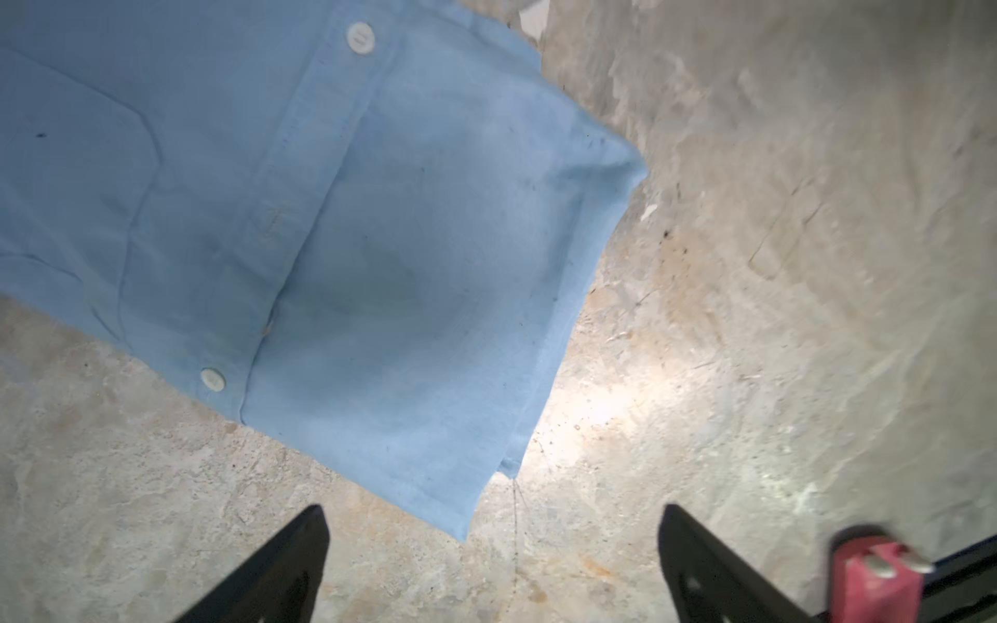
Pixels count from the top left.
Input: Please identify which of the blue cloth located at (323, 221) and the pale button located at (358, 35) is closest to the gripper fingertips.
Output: the blue cloth
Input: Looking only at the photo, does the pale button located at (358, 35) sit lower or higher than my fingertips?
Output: higher
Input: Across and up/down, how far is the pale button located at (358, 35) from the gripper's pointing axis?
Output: left by 2.1 inches, then up by 4.8 inches
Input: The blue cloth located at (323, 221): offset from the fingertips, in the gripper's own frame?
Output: left by 2.9 inches, then up by 2.1 inches, then forward by 3.9 inches
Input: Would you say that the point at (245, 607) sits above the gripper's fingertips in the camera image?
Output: no
